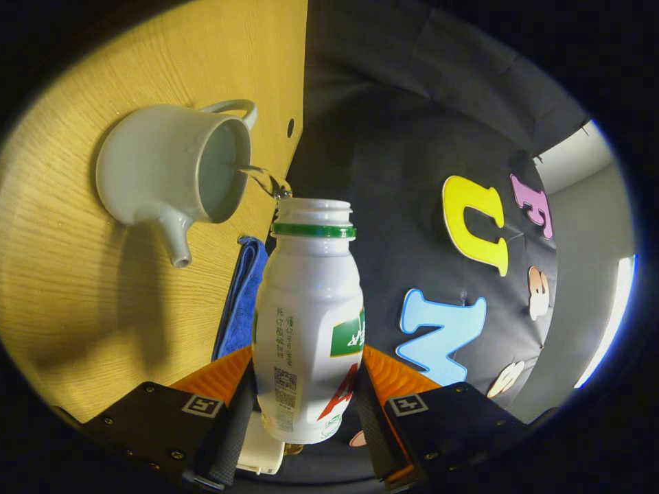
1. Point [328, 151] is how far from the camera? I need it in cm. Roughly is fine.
54cm.
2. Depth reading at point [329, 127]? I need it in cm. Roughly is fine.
53cm.
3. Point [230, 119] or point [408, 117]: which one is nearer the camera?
Point [230, 119].
